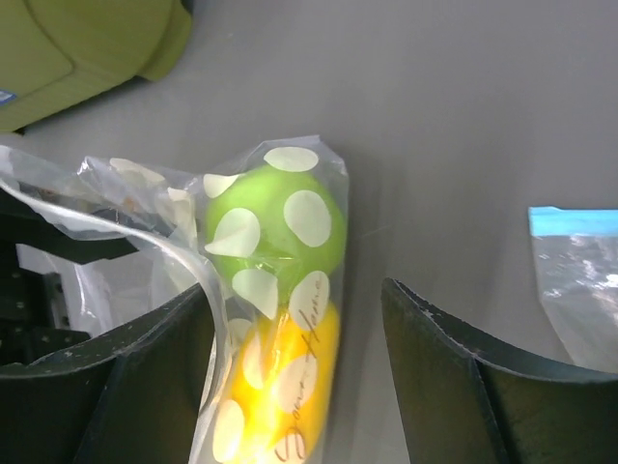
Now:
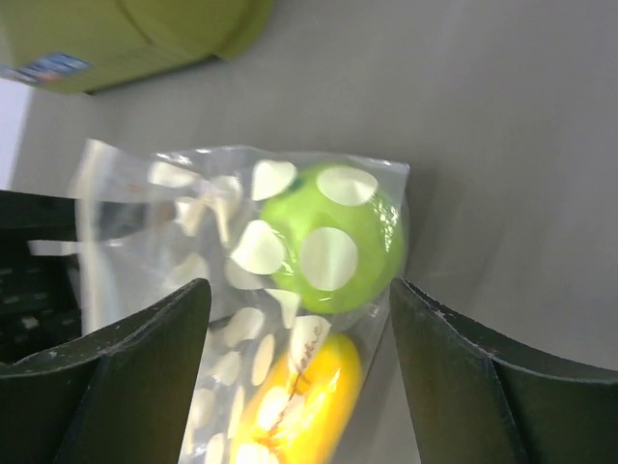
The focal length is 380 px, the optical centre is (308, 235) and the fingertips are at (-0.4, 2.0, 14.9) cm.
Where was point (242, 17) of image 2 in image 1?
[162, 36]
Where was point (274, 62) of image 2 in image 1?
[198, 75]
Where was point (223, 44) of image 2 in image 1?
[147, 63]
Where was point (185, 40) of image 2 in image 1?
[109, 58]
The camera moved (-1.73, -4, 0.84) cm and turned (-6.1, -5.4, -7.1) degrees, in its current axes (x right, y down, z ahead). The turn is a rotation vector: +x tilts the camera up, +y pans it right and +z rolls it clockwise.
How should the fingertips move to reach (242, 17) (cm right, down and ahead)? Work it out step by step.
Match in image 1: (162, 36)
Lens distortion: small
Without the rotation = (162, 36) rotated by (6.1, 5.4, 7.1) degrees = (222, -27)
Shift in y = -27 - 17 = -44 px
Pixels from centre = -27 - 235 = -262 px
Depth = (focal length * move down - pixels from centre * move ahead) / shift = (380 * (-4) - (-262) * 0.84) / (-44) = (-1520 - (-220.08)) / (-44) = -1299.92 / (-44) = 29.5 cm
Right of the camera: about -5.2 cm
Down from the camera: about -17.1 cm
Offset = (right, down, depth) - fingertips = (-5.2, -17.1, 29.5) - (-0.4, 2.0, 14.9) = (-4.8, -19.1, 14.6) cm
Would closing now pinch that exact spot? no
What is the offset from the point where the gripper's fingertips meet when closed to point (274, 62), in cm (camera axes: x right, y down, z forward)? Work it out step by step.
Match in image 1: (198, 75)
Lens distortion: small
Without the rotation = (198, 75) rotated by (6.1, 5.4, 7.1) degrees = (255, 18)
Shift in y = 18 - 62 = -44 px
Pixels from centre = 18 - 235 = -217 px
Depth = (focal length * move down - pixels from centre * move ahead) / shift = (380 * (-4) - (-217) * 0.84) / (-44) = (-1520 - (-182.28)) / (-44) = -1337.72 / (-44) = 30.4 cm
Right of the camera = (x - centre x) * depth / focal length = (274 - 308) * 30.4 / 380 = -2.7 cm
Down from the camera = (y - centre y) * depth / focal length = (62 - 235) * 30.4 / 380 = -13.8 cm
Offset = (right, down, depth) - fingertips = (-2.7, -13.8, 30.4) - (-0.4, 2.0, 14.9) = (-2.3, -15.8, 15.5) cm
Would closing now pinch that exact spot? no
